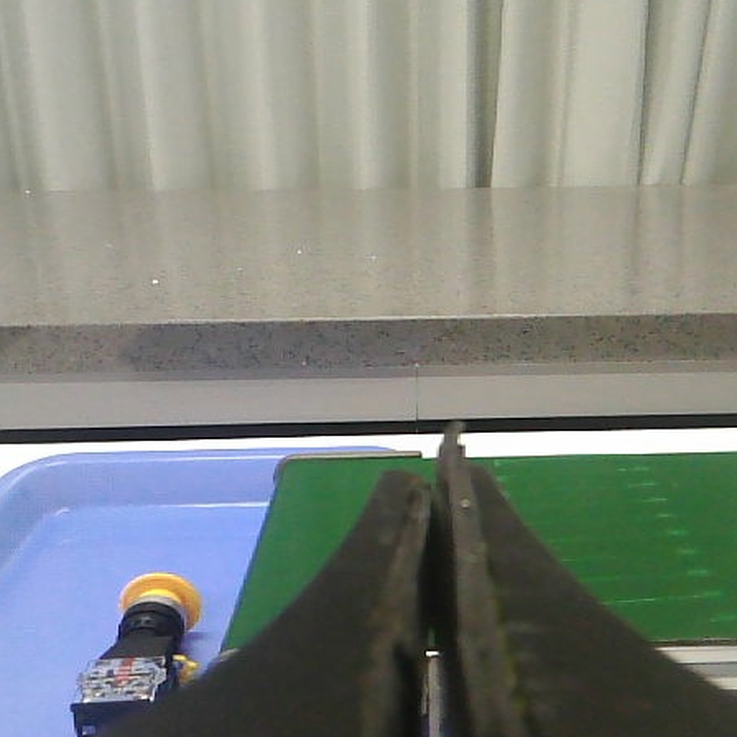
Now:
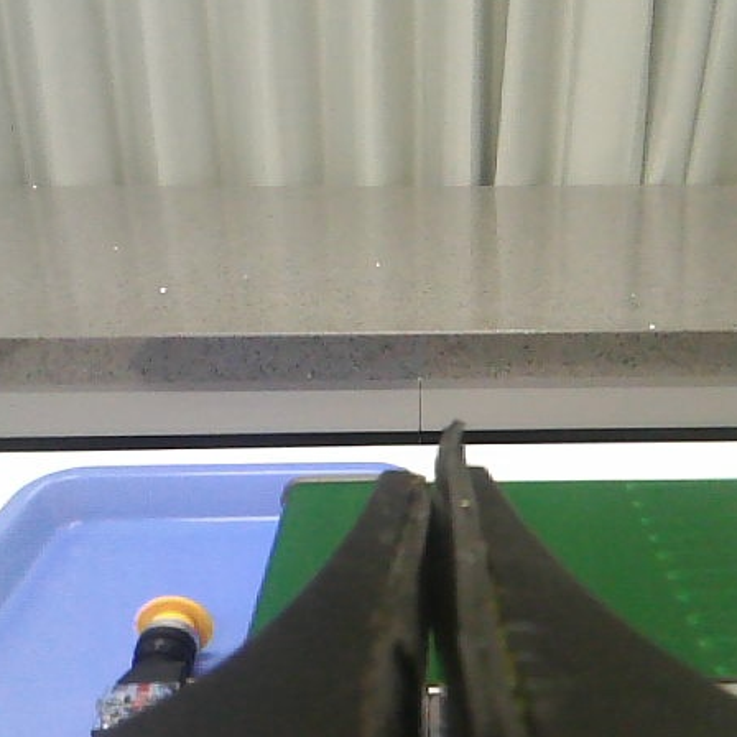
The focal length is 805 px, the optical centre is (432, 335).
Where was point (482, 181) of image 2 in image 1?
[478, 183]
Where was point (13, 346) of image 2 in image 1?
[1, 333]
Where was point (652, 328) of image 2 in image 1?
[653, 311]
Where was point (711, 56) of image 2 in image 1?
[706, 57]
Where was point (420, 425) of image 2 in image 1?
[416, 413]
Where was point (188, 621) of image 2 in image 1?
[175, 597]
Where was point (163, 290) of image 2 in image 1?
[155, 282]
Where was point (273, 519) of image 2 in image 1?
[264, 504]
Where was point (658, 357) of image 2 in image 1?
[659, 341]
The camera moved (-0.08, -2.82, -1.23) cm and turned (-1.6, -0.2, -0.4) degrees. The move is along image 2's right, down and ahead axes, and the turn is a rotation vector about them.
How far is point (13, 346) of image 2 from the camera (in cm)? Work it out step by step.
Match in image 1: (1, 333)
Lens distortion: small
Corrected for the turn = (1, 333) rotated by (1.6, 0.2, 0.4) degrees = (4, 308)
Parallax in y = 308 - 346 = -38 px
Pixels from centre = 308 - 335 = -27 px
Depth = (focal length · move down - pixels from centre · move ahead) / parallax = (805 · (-2.82) - (-27) · (-1.23)) / (-38) = (-2270.1 - 33.21) / (-38) = -2303.31 / (-38) = 60.6 cm
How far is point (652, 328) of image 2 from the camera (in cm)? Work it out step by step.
Match in image 1: (653, 311)
Lens distortion: small
Corrected for the turn = (653, 311) rotated by (1.6, 0.2, 0.4) degrees = (657, 290)
Parallax in y = 290 - 328 = -38 px
Pixels from centre = 290 - 335 = -45 px
Depth = (focal length · move down - pixels from centre · move ahead) / parallax = (805 · (-2.82) - (-45) · (-1.23)) / (-38) = (-2270.1 - 55.35) / (-38) = -2325.45 / (-38) = 61.2 cm
